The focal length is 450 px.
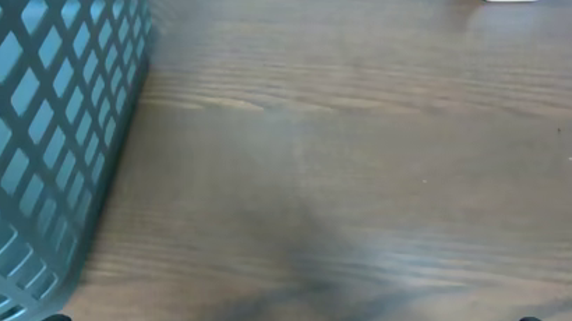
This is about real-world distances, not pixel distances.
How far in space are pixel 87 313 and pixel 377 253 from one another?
0.226 metres

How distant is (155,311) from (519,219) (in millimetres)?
304

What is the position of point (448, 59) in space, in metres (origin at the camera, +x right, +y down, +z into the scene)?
(0.179, -0.111, 0.502)

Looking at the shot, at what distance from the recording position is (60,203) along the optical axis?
0.949 feet

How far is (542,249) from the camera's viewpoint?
361 millimetres

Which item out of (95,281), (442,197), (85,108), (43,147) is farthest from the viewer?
(442,197)

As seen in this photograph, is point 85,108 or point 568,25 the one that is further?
point 568,25

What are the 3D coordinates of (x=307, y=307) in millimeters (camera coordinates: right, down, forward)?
(16, 110, 333)

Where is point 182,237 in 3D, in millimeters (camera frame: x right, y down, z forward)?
(-85, 63, 367)

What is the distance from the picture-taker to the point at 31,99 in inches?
9.58

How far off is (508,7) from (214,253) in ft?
1.532

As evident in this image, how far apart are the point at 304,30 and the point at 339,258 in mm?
290

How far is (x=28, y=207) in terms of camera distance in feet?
0.828

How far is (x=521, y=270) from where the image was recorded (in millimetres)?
350

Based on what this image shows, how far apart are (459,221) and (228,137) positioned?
220 millimetres

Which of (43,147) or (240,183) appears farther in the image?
(240,183)

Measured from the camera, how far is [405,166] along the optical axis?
0.412 metres

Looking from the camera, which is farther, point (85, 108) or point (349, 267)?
point (349, 267)

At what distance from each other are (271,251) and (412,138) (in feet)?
0.580

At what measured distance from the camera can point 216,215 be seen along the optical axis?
0.380 meters

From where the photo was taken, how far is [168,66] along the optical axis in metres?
0.492

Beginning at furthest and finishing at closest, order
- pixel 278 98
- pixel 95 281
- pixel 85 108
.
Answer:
pixel 278 98, pixel 95 281, pixel 85 108

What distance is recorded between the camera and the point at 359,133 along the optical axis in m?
0.436
